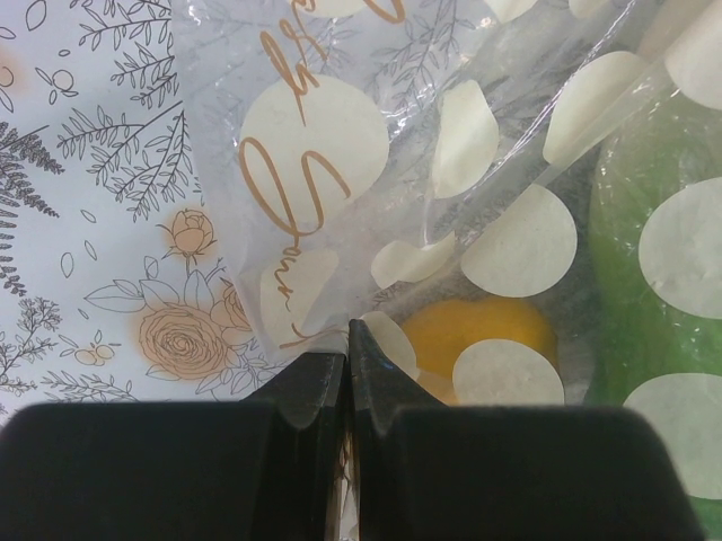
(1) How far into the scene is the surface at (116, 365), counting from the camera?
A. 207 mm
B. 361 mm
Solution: A
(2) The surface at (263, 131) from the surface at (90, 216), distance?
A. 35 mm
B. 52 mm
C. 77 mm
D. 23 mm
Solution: C
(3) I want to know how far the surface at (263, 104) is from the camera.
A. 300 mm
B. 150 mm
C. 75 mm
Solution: B
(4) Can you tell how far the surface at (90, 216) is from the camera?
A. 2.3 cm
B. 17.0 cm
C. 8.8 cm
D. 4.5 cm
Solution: B
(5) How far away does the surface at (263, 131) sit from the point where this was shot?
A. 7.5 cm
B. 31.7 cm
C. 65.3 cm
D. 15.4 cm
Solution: D
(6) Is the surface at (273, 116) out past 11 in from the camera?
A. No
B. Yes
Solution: A
